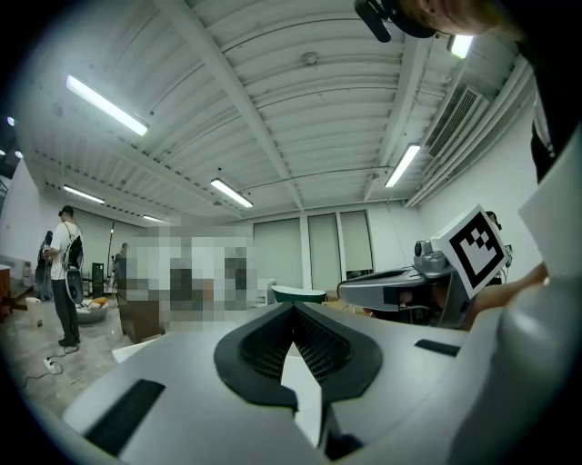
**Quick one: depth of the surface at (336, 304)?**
Somewhere near 2226 millimetres.

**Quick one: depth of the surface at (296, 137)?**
Somewhere near 1769 millimetres.

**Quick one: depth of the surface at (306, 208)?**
Somewhere near 3798 millimetres.

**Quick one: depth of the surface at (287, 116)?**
Somewhere near 1420 millimetres.

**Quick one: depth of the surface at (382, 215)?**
Somewhere near 3431 millimetres.

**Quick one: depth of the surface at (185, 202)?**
Somewhere near 3381 millimetres.

